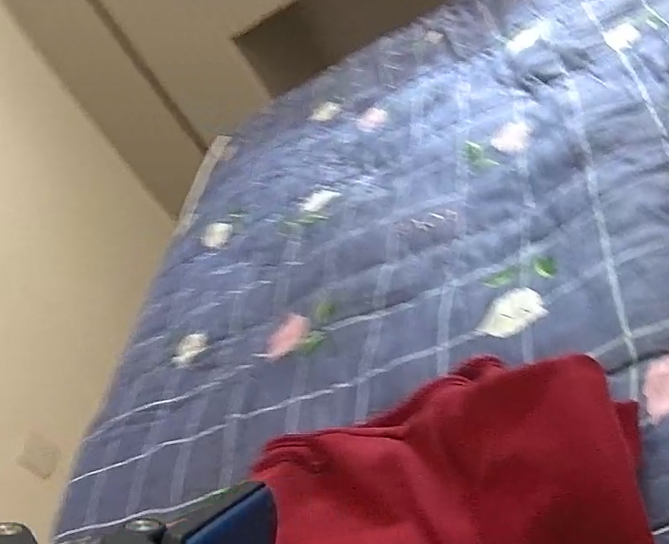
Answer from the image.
Between the surface at (x=388, y=172) and the surface at (x=549, y=460), how far is it?
A. 505 mm
B. 280 mm
A

Straight-line distance, the surface at (x=85, y=80) to the surface at (x=584, y=257)?
A. 1805 mm
B. 3412 mm
A

Please verify whether the lens is less than 2000 mm from the surface at (x=388, y=172).
A. Yes
B. No
A

which one closer to camera, the surface at (x=74, y=119) or the surface at (x=584, y=257)?
A. the surface at (x=584, y=257)
B. the surface at (x=74, y=119)
A

How far away from the viewer does the surface at (x=549, y=460) sit?
A. 246 mm
B. 845 mm
C. 456 mm
A

